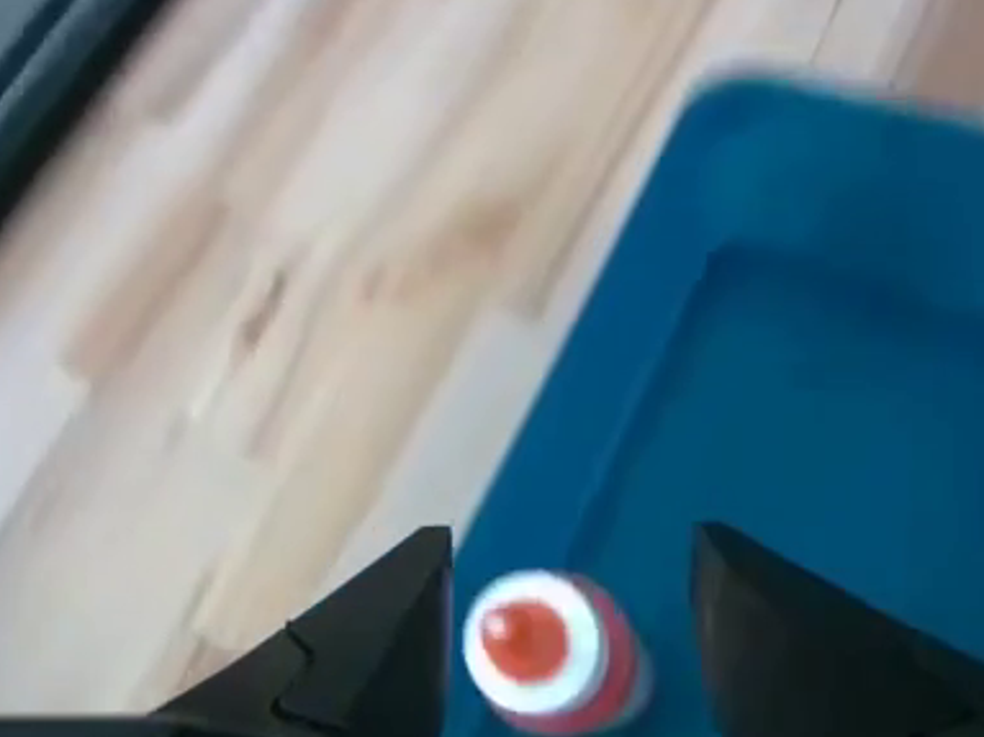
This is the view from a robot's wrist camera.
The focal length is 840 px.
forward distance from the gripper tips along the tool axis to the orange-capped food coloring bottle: 3 centimetres
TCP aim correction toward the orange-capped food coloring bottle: 0 centimetres left, 4 centimetres down
